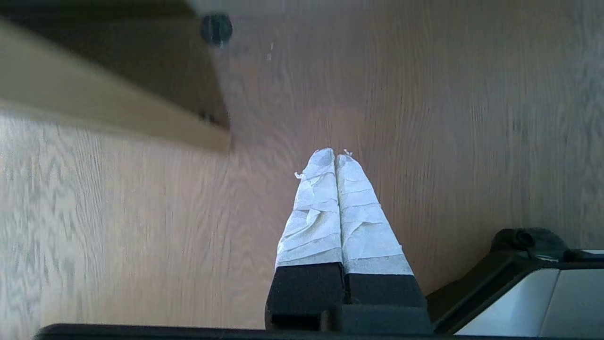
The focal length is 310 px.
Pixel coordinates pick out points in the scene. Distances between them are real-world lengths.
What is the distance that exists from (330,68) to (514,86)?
34.9 centimetres

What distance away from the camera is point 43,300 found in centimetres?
61.3

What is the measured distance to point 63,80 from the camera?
0.215 m

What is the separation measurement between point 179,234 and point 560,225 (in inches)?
28.51

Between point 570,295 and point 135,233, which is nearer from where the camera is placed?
point 570,295

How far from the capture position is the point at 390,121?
1.926ft

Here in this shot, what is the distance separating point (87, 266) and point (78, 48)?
0.433m

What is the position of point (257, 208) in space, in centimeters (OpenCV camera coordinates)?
(-8.5, 6.7, 59.4)

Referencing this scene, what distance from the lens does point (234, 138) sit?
598 mm

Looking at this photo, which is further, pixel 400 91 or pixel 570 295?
pixel 400 91

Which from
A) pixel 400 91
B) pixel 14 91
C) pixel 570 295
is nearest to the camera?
pixel 14 91

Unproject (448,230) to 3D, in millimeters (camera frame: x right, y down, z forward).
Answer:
(279, 107, 581)

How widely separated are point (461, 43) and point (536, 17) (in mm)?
148

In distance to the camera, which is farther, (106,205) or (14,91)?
(106,205)

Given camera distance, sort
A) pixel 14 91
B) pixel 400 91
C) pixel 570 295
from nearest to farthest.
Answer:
1. pixel 14 91
2. pixel 570 295
3. pixel 400 91

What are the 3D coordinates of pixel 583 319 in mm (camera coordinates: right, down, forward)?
(372, 192, 404)

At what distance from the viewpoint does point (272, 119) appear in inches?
23.46

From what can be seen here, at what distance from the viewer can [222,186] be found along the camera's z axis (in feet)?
1.957

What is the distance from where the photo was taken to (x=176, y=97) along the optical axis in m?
0.603

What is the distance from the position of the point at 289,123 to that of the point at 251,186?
14.2cm

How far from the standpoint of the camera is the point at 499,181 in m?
0.578

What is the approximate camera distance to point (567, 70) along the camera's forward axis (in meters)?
0.574

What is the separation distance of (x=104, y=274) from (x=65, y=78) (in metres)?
0.523
